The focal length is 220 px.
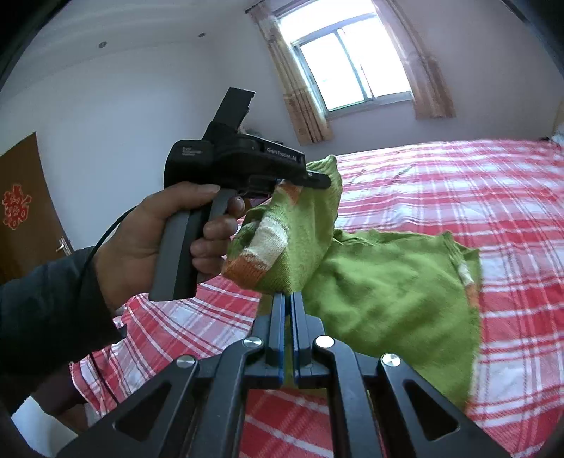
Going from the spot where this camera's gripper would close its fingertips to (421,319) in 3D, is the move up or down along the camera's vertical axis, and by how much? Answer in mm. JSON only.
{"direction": "down", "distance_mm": 41}

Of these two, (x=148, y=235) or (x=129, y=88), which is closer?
(x=148, y=235)

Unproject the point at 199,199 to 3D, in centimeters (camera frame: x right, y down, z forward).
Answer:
(-6.5, -3.3, 15.5)

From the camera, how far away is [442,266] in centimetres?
22.8

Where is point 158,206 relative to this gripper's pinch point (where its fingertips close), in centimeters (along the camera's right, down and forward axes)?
(-9.9, -6.4, 1.7)

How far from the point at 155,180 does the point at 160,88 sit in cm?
111.4

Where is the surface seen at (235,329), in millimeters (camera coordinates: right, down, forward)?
(-72, 129, 296)

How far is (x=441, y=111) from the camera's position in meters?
1.196

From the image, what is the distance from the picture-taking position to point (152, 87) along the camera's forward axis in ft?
5.107

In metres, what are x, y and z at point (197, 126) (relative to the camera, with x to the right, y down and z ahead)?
(-1.000, -1.328, 2.075)

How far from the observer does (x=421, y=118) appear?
54.68 inches

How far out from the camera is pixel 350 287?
0.265m

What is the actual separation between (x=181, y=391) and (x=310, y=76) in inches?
98.32

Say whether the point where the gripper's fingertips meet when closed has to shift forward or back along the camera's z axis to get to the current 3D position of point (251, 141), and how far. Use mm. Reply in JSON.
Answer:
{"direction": "forward", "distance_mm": 22}

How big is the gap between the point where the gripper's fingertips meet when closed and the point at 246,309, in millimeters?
224

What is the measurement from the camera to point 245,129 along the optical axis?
236.5cm

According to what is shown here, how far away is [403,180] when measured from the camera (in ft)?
1.827

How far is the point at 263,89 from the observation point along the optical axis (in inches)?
81.76

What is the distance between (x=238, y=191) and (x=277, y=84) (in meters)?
2.474

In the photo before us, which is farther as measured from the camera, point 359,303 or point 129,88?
point 129,88

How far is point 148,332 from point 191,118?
2436mm

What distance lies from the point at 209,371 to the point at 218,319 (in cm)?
28.4

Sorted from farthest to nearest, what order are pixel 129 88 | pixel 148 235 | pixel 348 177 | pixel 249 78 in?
1. pixel 249 78
2. pixel 129 88
3. pixel 348 177
4. pixel 148 235

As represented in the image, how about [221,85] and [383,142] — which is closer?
[383,142]

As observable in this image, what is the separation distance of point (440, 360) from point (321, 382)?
0.155 meters

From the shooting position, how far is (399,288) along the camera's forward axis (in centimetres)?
22.5

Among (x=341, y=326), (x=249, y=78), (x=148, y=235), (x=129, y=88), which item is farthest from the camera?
(x=249, y=78)
